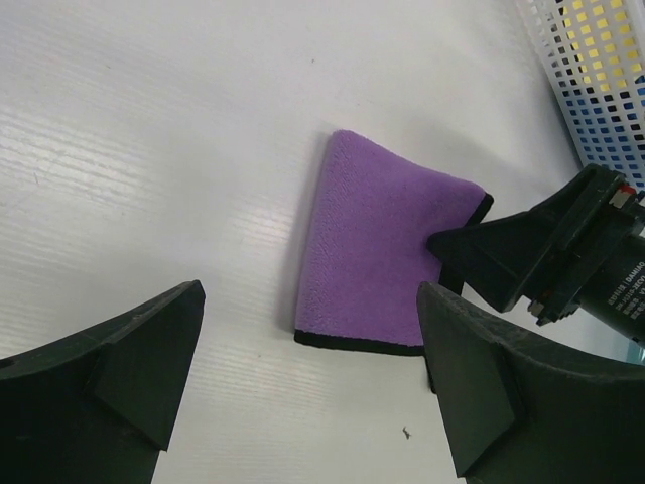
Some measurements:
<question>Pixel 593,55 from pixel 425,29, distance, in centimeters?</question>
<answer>14.5 cm</answer>
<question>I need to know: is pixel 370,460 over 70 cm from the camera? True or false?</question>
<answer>False</answer>
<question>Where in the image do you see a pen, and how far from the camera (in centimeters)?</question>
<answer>I can't spot any pen.</answer>
